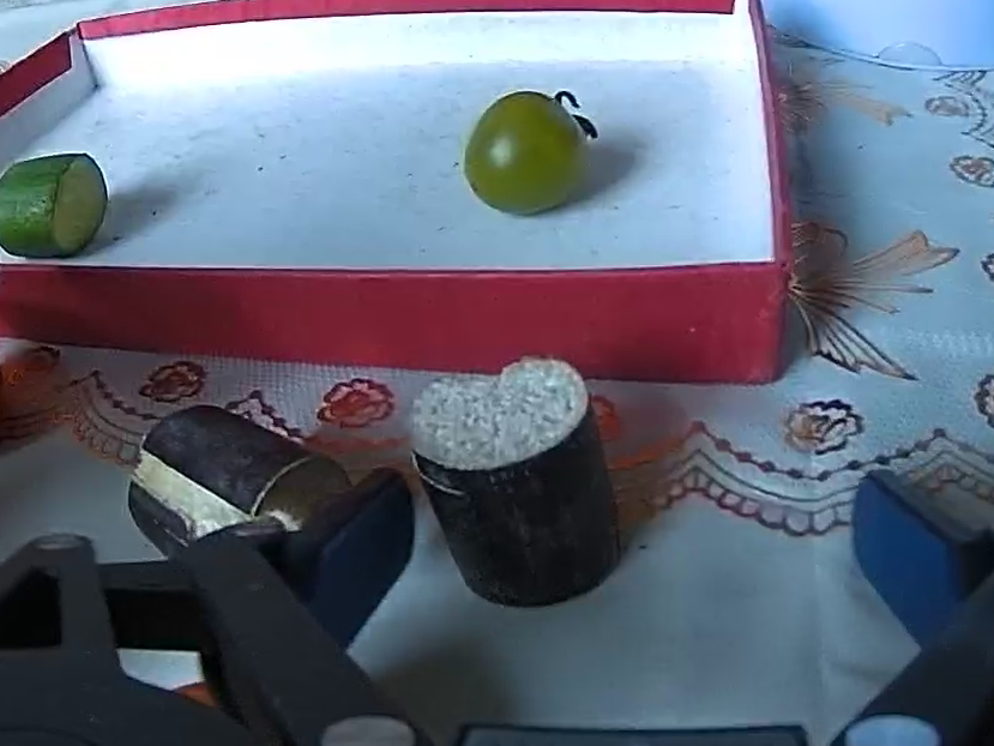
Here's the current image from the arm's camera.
If the photo were read like a map with north at the top, which of the dark cut cylinder near (x=526, y=527) or the round green tomato near (x=526, y=143) would be further south? The dark cut cylinder.
Someone says the round green tomato near (x=526, y=143) is farther from the camera than the dark cut cylinder near (x=526, y=527). Are they right? Yes.
